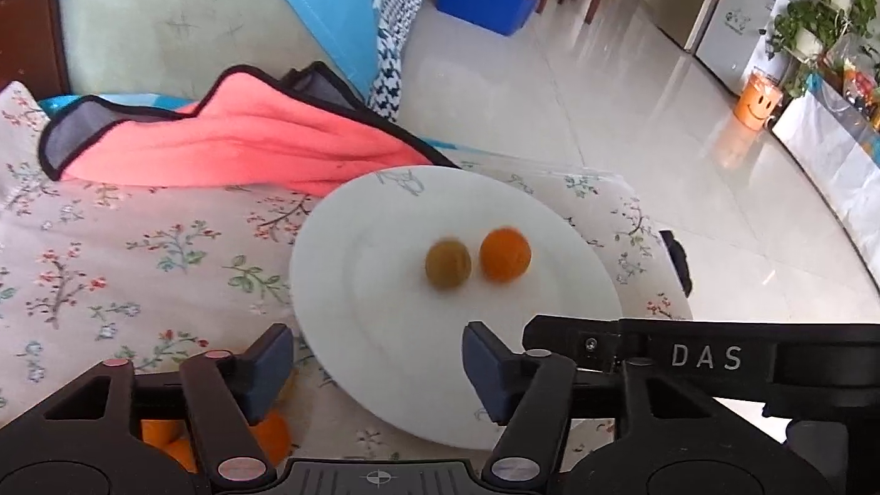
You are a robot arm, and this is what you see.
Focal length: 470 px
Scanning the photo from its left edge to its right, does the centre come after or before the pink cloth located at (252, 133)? after
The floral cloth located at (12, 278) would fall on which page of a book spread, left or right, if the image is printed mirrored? right
